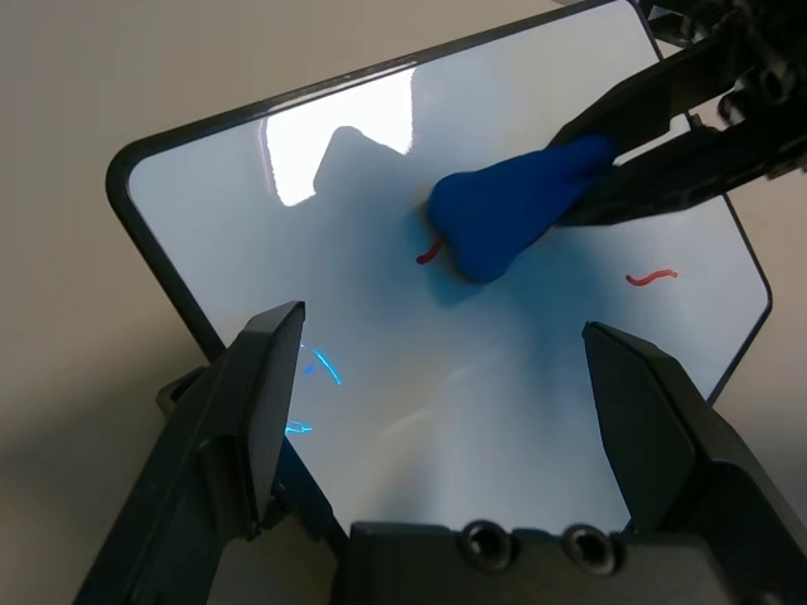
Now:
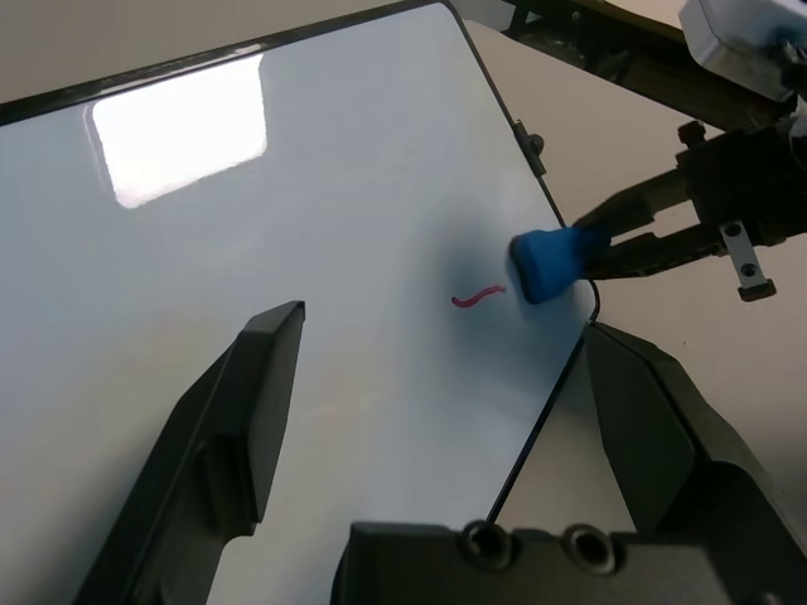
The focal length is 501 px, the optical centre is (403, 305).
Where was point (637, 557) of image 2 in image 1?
on the gripper
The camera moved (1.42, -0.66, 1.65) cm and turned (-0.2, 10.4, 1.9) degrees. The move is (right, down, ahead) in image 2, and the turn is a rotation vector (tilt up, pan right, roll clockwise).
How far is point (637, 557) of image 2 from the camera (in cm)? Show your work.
In image 1: it moves with the camera, so can't triangulate
Depth by eye ≈ 5.9 cm
